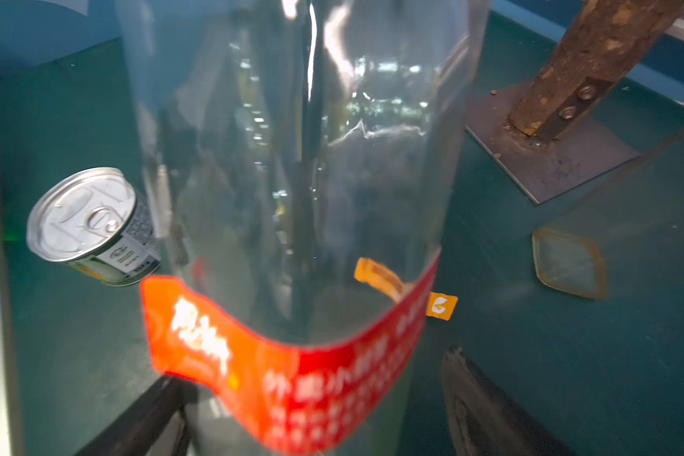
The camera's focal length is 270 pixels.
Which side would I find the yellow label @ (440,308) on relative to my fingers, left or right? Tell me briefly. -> Right, judging by the image.
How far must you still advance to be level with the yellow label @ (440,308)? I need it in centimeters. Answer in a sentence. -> It's 10.4 centimetres.
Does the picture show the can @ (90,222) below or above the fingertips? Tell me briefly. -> In the picture, the can @ (90,222) is above the fingertips.
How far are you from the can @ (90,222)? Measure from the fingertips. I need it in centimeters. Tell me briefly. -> 21.5 centimetres away.
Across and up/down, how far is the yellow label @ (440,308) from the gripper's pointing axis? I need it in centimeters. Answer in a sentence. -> It's 10.2 centimetres right and 7.3 centimetres down in the gripper's frame.
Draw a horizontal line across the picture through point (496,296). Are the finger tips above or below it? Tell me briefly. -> The finger tips appear below point (496,296) in the picture.
